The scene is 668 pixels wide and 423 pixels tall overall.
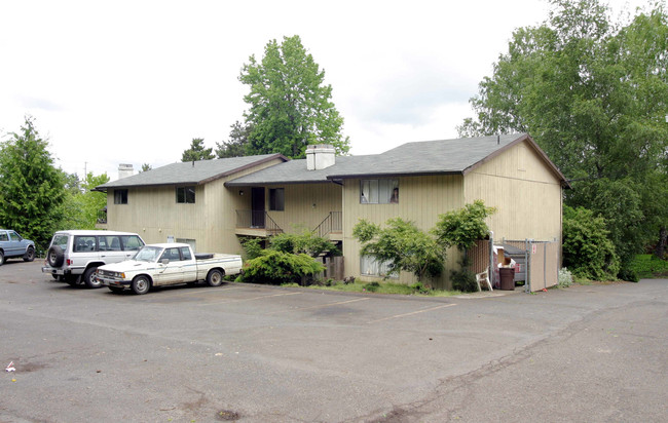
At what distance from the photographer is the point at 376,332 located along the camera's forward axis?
11273 millimetres

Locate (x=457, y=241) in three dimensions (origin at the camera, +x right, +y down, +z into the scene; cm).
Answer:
(441, 108, 1845)

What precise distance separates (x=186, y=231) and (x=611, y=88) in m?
26.2

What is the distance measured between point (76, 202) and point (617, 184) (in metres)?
37.0

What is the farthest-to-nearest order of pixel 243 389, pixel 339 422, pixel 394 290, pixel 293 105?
pixel 293 105 → pixel 394 290 → pixel 243 389 → pixel 339 422

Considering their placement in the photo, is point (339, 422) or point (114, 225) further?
point (114, 225)

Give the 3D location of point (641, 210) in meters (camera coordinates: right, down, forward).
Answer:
(18.69, -0.03, 31.47)

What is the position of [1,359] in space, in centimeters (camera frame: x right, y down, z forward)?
(-571, 255, 891)

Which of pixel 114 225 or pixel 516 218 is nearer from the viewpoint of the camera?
pixel 516 218

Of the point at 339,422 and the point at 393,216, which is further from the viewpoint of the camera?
the point at 393,216

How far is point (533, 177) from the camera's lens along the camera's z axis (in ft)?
82.1

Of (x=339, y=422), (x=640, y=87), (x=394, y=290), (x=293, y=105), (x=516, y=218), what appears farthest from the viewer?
(x=293, y=105)

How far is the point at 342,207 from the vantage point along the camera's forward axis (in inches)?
921

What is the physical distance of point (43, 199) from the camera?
113ft

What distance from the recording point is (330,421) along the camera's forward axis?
609 centimetres

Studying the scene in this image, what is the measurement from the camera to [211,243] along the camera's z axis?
27.6 meters

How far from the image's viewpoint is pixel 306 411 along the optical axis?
6.41 m

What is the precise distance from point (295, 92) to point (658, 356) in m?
41.7

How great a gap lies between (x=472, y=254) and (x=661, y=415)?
13.2 metres

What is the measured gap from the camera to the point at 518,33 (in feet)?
153

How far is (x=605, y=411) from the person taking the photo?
6383mm

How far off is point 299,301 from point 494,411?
10332 millimetres

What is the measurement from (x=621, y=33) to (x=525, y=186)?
48.1ft
